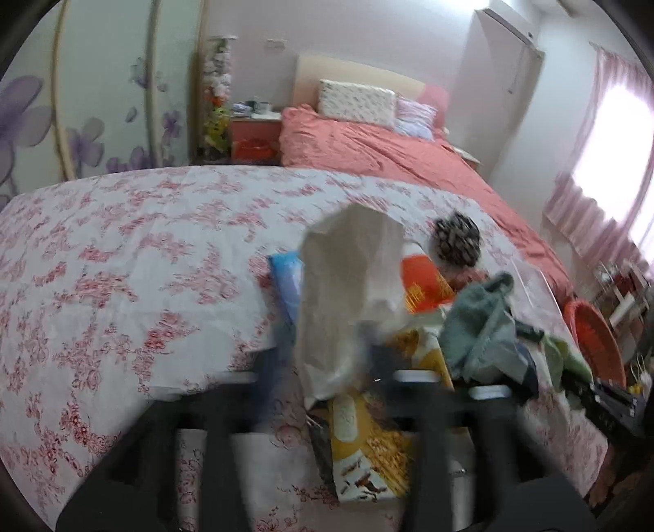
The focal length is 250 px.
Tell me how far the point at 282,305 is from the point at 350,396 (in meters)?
0.090

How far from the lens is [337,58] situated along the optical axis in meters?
1.642

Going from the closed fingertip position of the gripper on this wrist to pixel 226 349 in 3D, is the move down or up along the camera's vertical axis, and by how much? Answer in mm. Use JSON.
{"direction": "down", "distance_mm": 24}

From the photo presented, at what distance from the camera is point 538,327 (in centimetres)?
23.4

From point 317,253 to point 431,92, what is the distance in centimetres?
262.6

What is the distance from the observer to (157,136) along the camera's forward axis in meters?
1.208

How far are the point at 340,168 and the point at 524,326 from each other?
0.995 m

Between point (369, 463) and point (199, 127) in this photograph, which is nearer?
point (369, 463)

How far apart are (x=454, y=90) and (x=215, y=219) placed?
9.237ft

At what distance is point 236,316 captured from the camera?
185 millimetres

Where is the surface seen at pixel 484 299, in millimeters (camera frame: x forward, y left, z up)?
(168, -124, -25)

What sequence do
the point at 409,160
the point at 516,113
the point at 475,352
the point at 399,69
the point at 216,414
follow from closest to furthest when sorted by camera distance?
the point at 216,414, the point at 475,352, the point at 409,160, the point at 399,69, the point at 516,113

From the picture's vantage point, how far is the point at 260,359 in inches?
3.47

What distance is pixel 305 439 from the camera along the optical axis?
0.130 m

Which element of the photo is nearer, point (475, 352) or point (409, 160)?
point (475, 352)

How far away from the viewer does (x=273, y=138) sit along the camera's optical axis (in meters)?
1.794

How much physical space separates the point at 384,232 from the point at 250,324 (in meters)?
0.126

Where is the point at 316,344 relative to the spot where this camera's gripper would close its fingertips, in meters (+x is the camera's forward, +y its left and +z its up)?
(-0.017, 0.004, -0.001)

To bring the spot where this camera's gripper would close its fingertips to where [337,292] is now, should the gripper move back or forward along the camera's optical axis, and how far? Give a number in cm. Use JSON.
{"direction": "back", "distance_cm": 1.9}

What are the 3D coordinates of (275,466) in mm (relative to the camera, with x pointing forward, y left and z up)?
(114, 30, -119)

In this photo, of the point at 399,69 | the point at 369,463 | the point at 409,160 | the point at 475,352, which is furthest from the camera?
the point at 399,69

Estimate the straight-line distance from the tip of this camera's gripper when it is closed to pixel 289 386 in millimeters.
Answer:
57

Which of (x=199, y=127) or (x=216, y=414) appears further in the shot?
(x=199, y=127)

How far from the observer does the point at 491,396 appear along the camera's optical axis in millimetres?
62

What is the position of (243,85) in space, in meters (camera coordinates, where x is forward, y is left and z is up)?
(1.705, 0.724, 1.593)

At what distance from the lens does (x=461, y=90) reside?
1881 mm

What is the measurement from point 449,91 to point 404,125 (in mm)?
794
